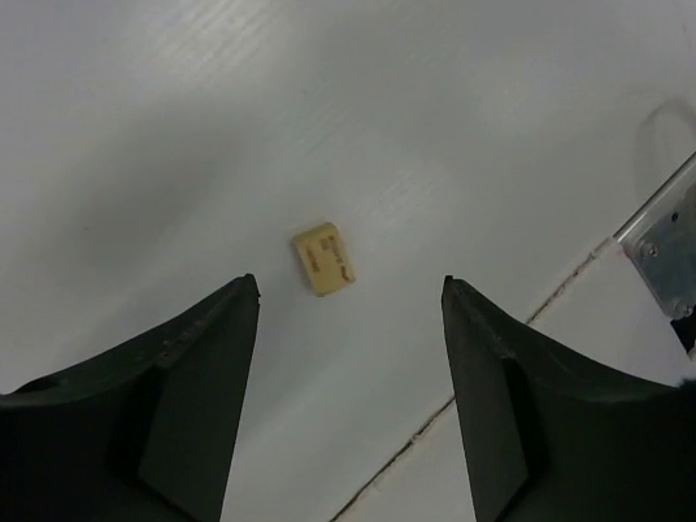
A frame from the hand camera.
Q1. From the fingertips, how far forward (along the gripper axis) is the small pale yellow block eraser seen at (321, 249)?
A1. 76 millimeters

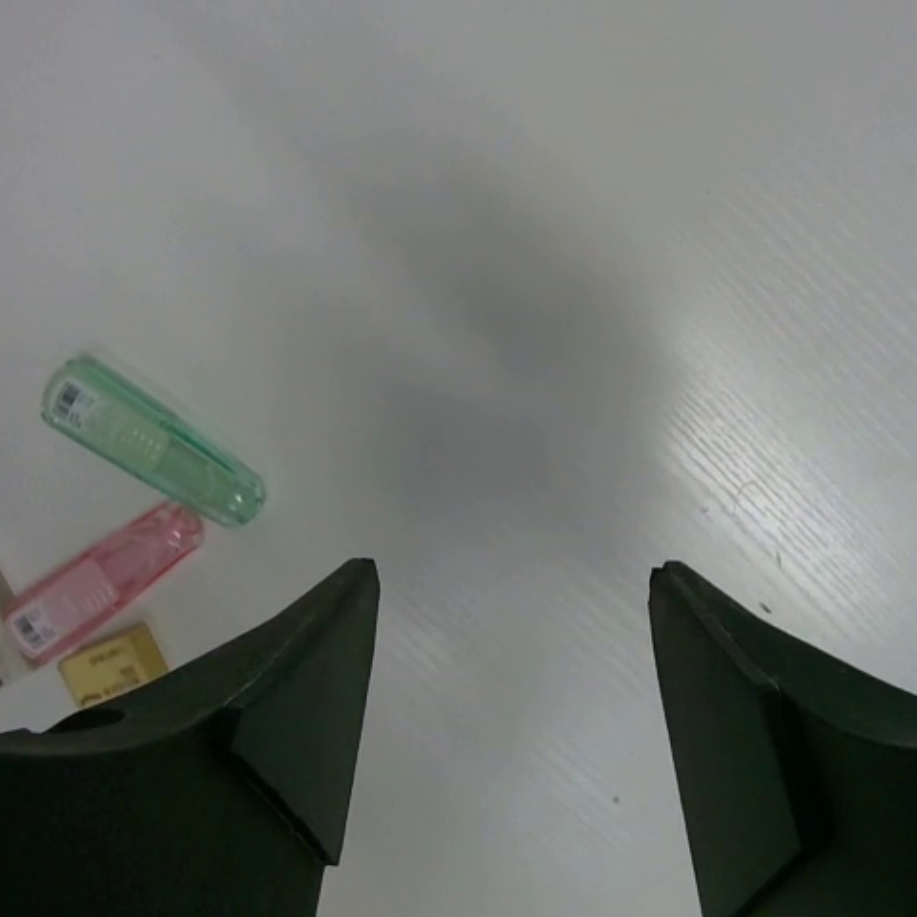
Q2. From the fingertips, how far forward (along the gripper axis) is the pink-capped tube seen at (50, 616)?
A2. 59 millimeters

